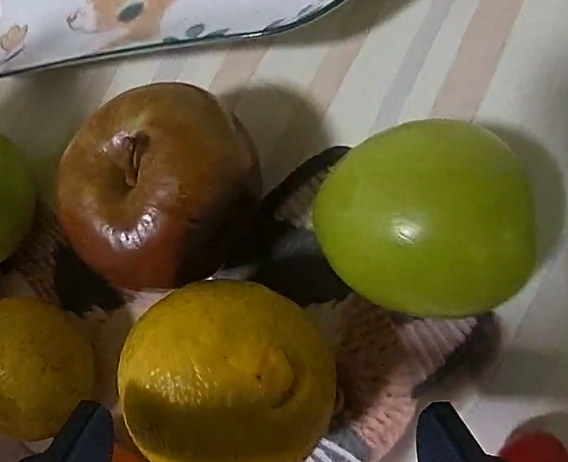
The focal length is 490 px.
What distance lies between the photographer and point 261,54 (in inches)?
7.16

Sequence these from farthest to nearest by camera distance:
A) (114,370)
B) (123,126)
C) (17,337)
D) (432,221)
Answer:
(114,370) > (17,337) > (123,126) > (432,221)

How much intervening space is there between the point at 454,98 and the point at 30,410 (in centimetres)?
18.4

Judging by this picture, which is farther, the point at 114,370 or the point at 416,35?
the point at 114,370

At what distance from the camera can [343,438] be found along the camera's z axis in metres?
0.155

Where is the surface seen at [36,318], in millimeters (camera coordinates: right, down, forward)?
(-90, 31, 161)

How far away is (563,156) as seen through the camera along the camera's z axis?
14.4cm

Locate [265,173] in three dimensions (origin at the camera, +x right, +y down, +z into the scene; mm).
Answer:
(-7, -21, 175)

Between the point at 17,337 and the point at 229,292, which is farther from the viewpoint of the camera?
the point at 17,337

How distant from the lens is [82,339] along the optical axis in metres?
0.175

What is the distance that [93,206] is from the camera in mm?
133

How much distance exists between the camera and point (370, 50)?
16.9cm

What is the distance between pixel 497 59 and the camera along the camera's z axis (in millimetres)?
154

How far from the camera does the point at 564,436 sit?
0.432 ft

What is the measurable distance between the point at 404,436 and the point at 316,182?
91 millimetres

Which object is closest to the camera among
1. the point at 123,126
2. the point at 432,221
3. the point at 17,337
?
the point at 432,221

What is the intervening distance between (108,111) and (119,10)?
0.093 m

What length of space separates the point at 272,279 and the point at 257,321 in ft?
0.163

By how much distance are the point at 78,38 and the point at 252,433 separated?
184 mm

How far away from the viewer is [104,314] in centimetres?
19.0

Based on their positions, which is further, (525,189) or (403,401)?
(403,401)

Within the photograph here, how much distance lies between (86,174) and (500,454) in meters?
0.149

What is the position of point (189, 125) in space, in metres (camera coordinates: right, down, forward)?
(-0.025, -0.028, 0.128)
